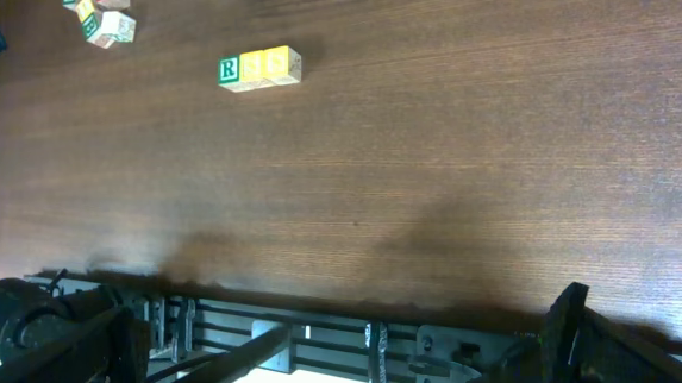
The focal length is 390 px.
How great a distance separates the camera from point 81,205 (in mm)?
556

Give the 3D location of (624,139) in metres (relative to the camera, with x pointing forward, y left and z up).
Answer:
(0.315, -0.227, 0.042)

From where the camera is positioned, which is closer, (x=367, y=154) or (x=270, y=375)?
(x=367, y=154)

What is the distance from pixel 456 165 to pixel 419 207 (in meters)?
0.05

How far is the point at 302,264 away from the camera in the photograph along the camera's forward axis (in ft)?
1.37

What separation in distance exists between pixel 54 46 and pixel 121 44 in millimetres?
160

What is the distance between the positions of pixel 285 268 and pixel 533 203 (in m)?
0.26

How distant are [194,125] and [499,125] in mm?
353

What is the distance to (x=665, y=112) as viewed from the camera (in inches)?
12.05

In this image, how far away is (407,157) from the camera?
1.245 ft

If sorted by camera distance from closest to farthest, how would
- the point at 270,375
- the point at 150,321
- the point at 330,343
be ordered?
the point at 330,343
the point at 270,375
the point at 150,321

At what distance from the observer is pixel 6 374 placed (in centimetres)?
5.8

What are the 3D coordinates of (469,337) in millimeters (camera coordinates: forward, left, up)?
(329, -108, -123)

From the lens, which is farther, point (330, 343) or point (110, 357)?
point (330, 343)

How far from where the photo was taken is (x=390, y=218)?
384mm

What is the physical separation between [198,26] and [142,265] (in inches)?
12.70

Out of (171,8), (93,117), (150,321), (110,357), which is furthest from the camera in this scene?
(93,117)

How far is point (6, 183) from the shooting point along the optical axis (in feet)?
2.07

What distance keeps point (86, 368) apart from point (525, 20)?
392 mm

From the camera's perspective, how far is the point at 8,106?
0.64 meters

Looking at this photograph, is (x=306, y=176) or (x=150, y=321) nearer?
(x=306, y=176)

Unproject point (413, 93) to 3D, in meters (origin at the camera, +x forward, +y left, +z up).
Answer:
(0.379, -0.071, 0.096)

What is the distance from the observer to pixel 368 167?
39.4cm
